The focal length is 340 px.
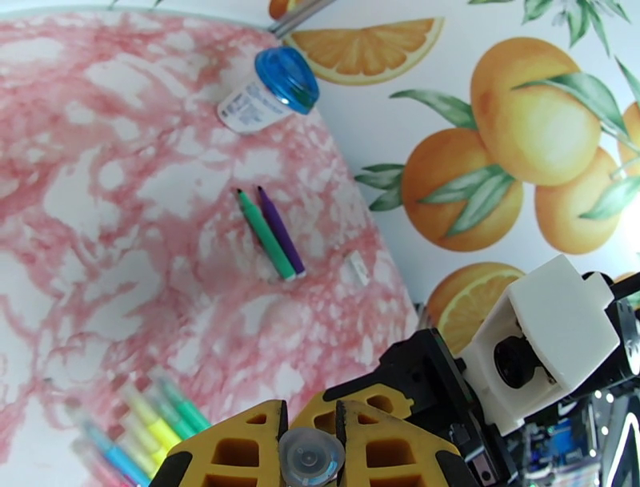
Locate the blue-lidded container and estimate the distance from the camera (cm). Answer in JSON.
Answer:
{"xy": [268, 90], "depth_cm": 34.1}

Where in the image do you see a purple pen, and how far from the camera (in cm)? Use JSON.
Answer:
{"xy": [280, 231], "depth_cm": 40.9}

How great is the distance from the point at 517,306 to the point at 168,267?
27.4 cm

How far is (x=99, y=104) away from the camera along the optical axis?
25.4 centimetres

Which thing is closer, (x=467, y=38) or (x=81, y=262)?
(x=81, y=262)

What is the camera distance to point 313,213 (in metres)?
0.503

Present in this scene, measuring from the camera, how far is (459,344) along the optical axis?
2.537 feet

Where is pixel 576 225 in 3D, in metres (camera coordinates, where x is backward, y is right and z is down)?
(-0.541, 0.554, -0.048)

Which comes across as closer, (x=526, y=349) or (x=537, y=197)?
(x=526, y=349)

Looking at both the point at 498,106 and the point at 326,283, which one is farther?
the point at 498,106

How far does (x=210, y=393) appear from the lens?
27.3cm

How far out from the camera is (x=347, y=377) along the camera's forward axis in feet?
1.459

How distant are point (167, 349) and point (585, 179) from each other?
0.748 metres

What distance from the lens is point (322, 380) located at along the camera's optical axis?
40.2 cm

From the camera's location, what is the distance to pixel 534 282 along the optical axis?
81 mm

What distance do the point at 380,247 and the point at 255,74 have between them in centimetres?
42.7

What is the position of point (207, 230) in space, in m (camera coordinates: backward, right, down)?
(-0.332, -0.107, -0.018)

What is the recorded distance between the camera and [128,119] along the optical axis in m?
0.281

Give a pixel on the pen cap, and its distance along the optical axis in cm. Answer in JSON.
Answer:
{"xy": [310, 458], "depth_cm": 6.4}

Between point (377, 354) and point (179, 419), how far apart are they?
1.211ft
